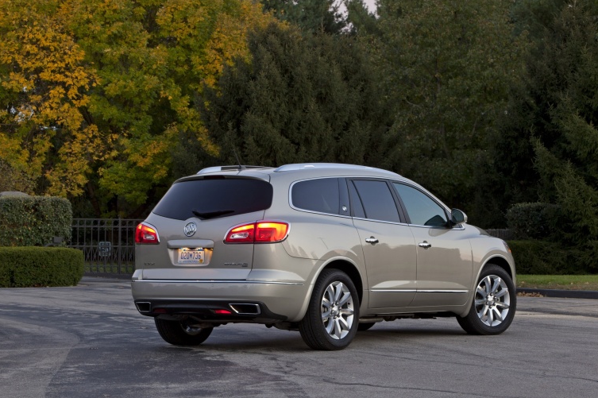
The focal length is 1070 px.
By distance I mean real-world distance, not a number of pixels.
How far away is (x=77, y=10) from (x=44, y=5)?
1.83 metres

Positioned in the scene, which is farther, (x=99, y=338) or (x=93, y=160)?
(x=93, y=160)

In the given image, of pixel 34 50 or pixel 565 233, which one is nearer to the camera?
pixel 565 233

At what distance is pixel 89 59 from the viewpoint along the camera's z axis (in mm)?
38624

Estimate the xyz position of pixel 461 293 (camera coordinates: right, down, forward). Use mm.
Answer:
(1843, 1075, 12188)

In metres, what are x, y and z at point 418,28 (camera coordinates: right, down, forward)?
(5.11, -7.28, 45.69)

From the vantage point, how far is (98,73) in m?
38.3

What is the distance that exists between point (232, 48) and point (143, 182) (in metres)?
5.77

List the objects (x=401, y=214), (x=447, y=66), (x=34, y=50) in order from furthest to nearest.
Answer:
(x=447, y=66) → (x=34, y=50) → (x=401, y=214)

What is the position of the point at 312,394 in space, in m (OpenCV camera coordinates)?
(0.10, 1.44, 7.91)

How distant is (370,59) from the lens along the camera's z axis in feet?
136

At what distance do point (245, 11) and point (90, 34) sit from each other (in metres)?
6.24

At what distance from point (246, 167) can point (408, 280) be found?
7.02 ft

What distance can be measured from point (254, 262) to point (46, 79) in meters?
28.5

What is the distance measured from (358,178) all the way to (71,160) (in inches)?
1086

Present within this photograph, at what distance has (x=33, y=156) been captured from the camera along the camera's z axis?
38.9m

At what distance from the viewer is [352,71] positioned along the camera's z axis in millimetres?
36846

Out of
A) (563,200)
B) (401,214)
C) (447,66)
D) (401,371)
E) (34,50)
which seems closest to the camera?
(401,371)

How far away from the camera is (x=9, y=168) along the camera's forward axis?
33.9 m

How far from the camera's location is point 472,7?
44756 mm

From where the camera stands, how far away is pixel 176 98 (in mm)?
38500

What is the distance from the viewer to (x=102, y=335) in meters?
12.4
